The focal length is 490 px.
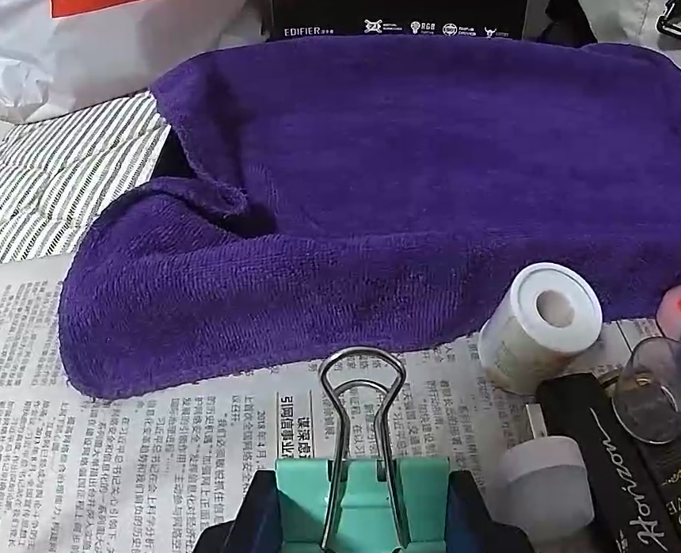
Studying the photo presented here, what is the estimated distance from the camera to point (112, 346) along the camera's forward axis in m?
0.134

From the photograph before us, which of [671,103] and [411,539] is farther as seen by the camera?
[671,103]

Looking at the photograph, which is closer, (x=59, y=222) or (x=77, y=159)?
(x=59, y=222)

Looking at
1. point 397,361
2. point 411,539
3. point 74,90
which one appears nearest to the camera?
point 411,539

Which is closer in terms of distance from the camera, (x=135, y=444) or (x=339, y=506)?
(x=339, y=506)

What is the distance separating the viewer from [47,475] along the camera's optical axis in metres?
0.121

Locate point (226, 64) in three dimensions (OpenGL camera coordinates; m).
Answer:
(-0.069, 0.130, -0.270)

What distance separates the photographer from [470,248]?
13.5 centimetres

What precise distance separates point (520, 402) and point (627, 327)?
58 millimetres

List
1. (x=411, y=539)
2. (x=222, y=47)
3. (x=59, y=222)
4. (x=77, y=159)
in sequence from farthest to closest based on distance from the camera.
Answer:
(x=222, y=47) > (x=77, y=159) > (x=59, y=222) > (x=411, y=539)

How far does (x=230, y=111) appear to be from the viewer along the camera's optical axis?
0.252m

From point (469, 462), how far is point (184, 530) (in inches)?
3.19

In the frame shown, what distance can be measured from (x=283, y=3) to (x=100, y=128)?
172 mm

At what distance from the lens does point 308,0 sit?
34.7 centimetres

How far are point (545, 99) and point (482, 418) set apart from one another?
0.787ft

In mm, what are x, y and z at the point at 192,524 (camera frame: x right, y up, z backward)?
(-40, -64, -113)

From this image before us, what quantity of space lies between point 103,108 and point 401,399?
0.319 metres

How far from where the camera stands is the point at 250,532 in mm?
83

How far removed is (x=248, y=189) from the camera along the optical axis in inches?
8.09

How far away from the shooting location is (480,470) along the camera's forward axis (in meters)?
0.122

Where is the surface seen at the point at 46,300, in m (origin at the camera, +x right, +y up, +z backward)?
(-0.120, -0.005, -0.173)

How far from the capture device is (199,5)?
30.0 cm

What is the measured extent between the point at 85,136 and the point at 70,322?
0.693 feet
